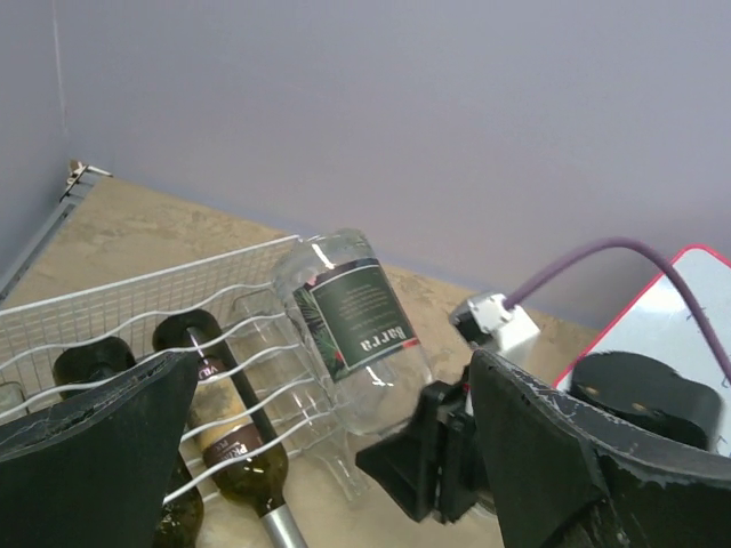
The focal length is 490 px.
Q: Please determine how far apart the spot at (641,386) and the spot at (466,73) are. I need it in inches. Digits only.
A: 17.6
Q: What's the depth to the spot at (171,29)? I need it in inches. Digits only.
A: 22.4
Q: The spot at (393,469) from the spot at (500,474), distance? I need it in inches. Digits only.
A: 10.5
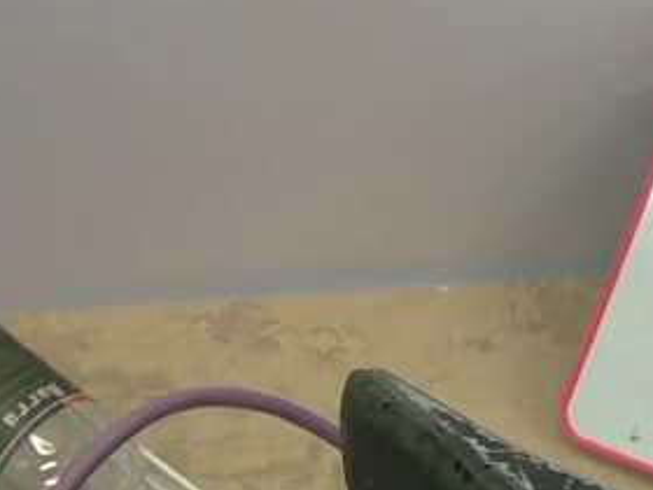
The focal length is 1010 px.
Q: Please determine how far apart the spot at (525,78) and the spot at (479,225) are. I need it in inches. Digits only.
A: 5.6
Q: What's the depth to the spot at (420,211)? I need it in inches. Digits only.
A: 34.5
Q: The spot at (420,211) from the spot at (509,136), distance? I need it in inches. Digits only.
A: 3.6
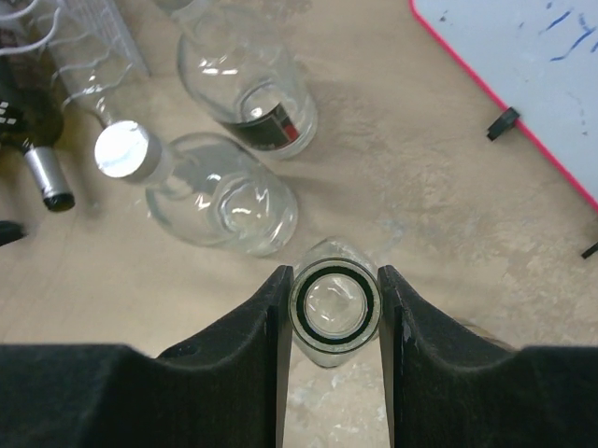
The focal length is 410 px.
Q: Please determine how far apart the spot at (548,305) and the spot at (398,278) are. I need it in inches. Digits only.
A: 13.4
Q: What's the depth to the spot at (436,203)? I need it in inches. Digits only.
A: 16.3
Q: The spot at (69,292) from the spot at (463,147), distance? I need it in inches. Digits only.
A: 18.8
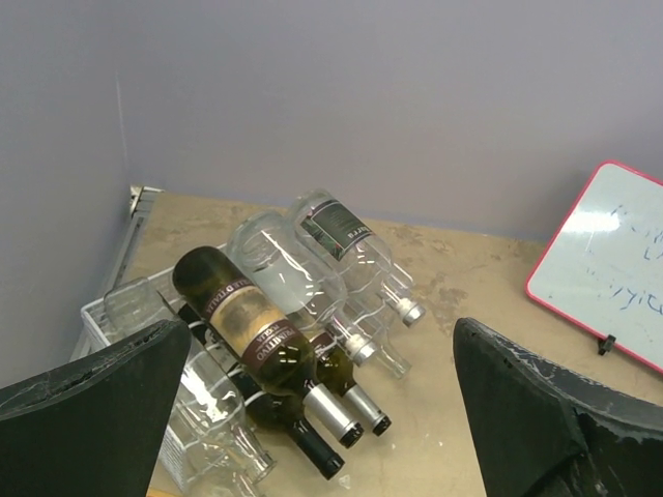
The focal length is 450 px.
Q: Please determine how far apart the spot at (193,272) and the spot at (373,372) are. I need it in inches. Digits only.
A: 12.5
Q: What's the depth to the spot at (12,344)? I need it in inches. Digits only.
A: 19.1
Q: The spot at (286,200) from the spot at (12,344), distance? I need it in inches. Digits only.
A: 21.0
